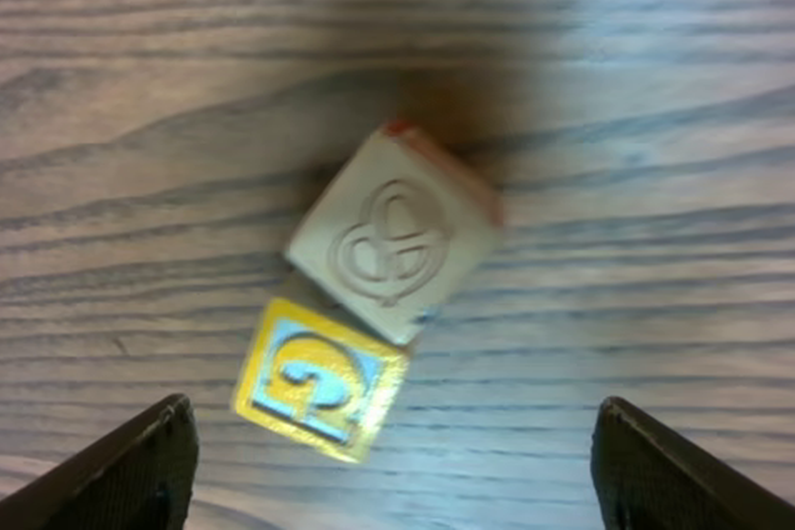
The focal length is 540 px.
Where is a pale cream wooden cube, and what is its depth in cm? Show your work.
Position in the image: (402, 227)
Endpoints: (335, 178), (461, 282)
Apparent size = sqrt((461 - 335)**2 + (282 - 178)**2) = 163 px
Actual size ~ 2.9 cm
Depth = focal length * actual size / apparent size = 540 * 2.9 / 163 = 9.6 cm
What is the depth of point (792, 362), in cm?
12.0
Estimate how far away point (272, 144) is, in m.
0.13
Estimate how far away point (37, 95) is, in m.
0.14
